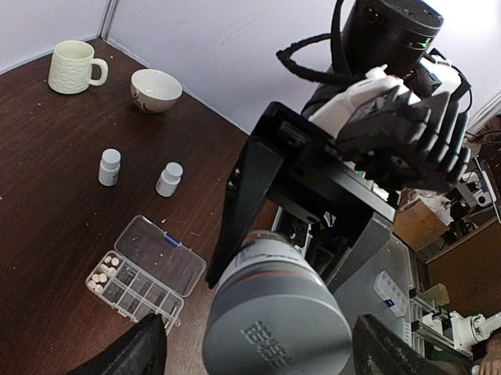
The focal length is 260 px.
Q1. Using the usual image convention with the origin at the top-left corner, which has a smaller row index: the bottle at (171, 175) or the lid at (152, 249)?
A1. the bottle

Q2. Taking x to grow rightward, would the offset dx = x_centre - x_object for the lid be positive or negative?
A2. positive

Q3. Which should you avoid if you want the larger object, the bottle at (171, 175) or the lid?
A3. the bottle

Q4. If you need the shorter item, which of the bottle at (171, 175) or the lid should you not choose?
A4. the lid

